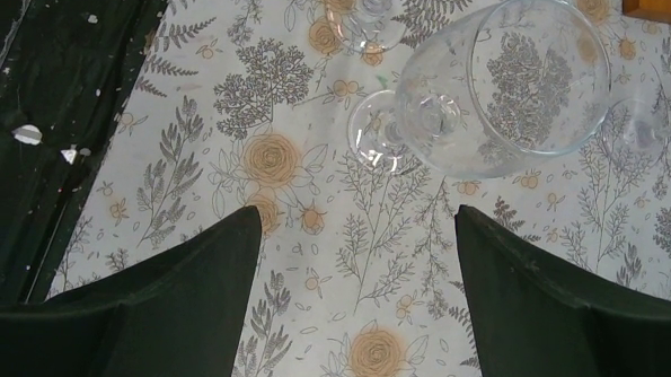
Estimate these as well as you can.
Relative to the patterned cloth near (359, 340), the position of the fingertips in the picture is higher.
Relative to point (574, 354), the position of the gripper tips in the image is higher.
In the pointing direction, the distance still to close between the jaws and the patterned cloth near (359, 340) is 0.031 m.
